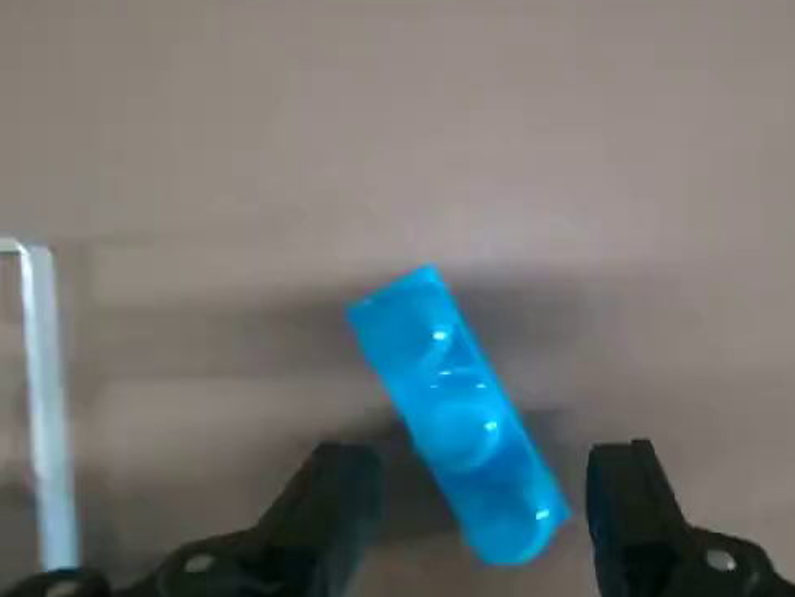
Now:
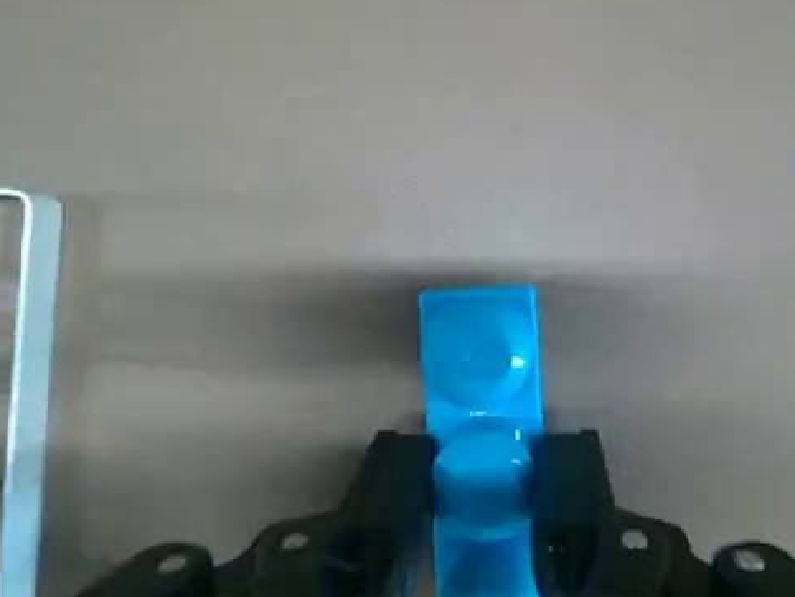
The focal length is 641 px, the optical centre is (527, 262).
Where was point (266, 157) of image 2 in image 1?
[230, 191]
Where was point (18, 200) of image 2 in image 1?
[15, 253]
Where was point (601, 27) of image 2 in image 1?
[507, 45]
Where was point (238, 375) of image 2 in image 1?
[230, 381]
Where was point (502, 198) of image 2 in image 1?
[439, 202]
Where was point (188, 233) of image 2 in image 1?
[170, 264]
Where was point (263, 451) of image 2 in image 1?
[260, 443]
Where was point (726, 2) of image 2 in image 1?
[611, 13]
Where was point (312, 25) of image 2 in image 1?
[256, 71]
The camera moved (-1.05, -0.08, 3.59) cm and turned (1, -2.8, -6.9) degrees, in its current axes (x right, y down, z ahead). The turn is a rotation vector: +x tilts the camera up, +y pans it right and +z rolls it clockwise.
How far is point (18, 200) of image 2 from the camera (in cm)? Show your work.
Same point in image 1: (15, 253)
Lens distortion: small
Without the rotation = (15, 253) rotated by (-1, 2.8, 6.9) degrees = (69, 207)
Disparity in x = 69 - 18 = 51 px
Pixels from centre = 69 - 527 = -458 px
Depth = (focal length * move right - pixels from centre * move ahead) / disparity = (641 * (-1.05) - (-458) * 3.59) / 51 = (-673.05 - (-1644.22)) / 51 = 971.17 / 51 = 19.0 cm
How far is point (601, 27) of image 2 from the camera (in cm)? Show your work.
Same point in image 1: (507, 45)
Lens distortion: small
Without the rotation = (507, 45) rotated by (-1, 2.8, 6.9) degrees = (564, 58)
Disparity in x = 564 - 601 = -37 px
Pixels from centre = 564 - 527 = 37 px
Depth = (focal length * move right - pixels from centre * move ahead) / disparity = (641 * (-1.05) - 37 * 3.59) / (-37) = (-673.05 - 132.83) / (-37) = -805.88 / (-37) = 21.8 cm
